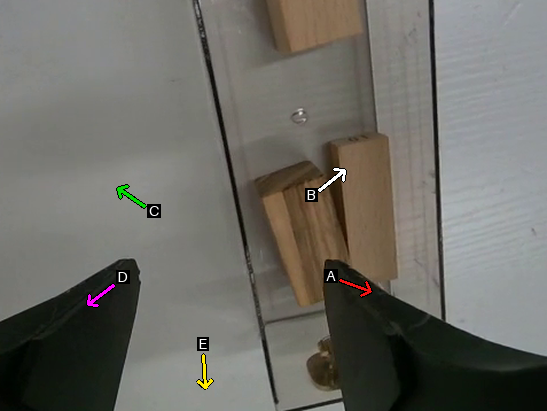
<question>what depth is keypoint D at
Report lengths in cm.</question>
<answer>10.1</answer>
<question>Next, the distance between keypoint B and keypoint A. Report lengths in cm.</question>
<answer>9.7</answer>
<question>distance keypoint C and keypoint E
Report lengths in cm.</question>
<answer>12.8</answer>
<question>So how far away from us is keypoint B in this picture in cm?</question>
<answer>20.1</answer>
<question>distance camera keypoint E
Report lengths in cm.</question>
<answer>25.8</answer>
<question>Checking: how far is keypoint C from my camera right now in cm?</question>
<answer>21.4</answer>
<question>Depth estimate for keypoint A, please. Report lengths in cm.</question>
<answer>11.1</answer>
